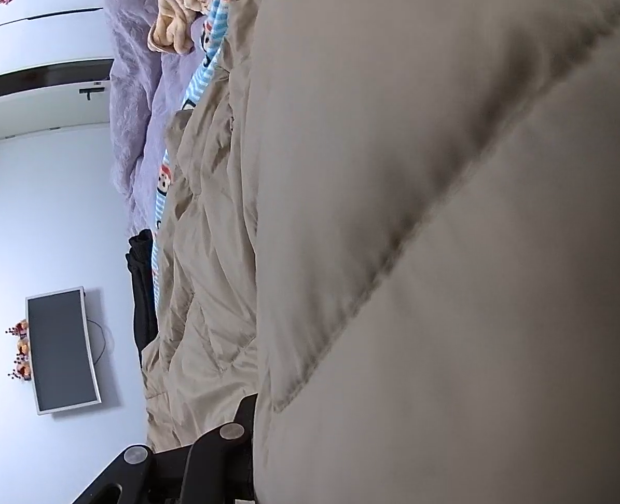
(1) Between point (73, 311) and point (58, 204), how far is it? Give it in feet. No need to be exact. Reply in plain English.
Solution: ~3ft
